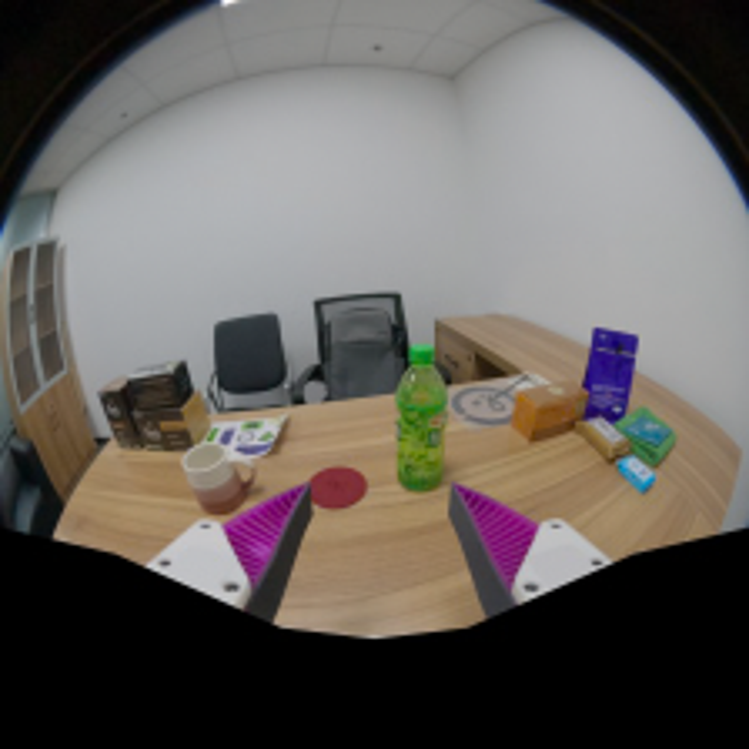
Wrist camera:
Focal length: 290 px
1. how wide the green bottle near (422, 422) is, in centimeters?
5.8 centimeters.
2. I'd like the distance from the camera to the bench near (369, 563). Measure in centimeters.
27.9 centimeters.
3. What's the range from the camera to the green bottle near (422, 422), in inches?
13.6 inches.
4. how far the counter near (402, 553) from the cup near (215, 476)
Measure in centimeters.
25.7 centimeters.
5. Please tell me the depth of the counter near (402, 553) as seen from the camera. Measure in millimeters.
291 millimeters.
